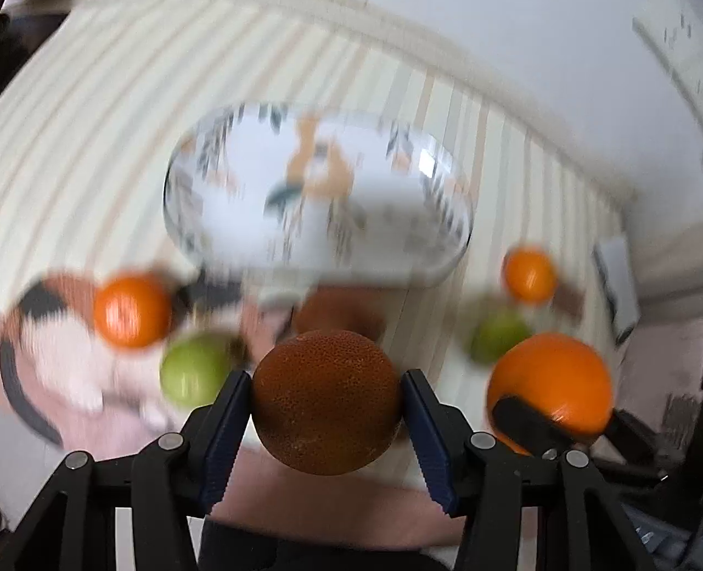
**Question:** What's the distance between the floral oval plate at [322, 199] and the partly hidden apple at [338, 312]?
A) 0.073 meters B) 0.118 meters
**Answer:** B

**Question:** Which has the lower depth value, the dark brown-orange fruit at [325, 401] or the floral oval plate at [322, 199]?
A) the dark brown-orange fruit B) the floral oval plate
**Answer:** A

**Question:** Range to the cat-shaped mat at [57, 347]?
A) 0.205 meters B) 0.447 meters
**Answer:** A

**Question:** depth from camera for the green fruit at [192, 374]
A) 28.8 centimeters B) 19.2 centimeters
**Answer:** B

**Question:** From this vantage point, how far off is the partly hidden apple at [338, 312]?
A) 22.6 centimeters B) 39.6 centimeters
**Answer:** A

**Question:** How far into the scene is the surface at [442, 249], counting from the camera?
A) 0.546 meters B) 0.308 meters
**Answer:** B

